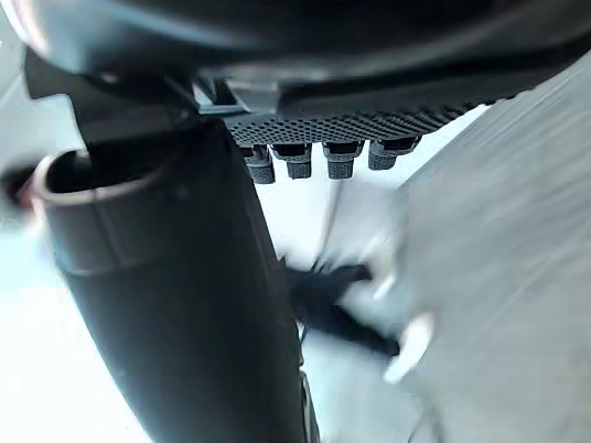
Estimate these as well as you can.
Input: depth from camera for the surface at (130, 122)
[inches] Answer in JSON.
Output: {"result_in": 1.9}
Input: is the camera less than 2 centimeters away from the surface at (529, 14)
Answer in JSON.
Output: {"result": false}
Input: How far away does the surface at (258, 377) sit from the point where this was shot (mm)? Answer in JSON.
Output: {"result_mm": 59}
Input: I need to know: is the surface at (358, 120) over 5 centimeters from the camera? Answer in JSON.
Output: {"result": true}
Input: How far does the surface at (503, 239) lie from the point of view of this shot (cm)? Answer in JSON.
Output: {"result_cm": 98.4}
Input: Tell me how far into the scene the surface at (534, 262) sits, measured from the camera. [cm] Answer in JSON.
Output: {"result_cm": 86.0}
